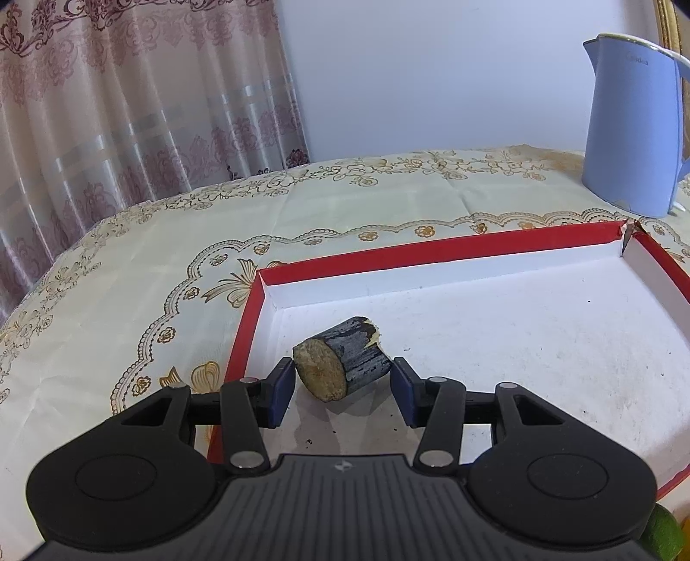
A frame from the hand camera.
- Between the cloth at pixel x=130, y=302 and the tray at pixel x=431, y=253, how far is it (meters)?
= 0.285
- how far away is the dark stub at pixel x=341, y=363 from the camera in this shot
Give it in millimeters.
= 130
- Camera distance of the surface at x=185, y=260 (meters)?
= 0.322
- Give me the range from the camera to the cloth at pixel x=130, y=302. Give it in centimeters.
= 27.5
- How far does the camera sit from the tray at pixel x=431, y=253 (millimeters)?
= 211
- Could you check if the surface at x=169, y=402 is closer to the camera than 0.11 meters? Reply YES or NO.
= YES
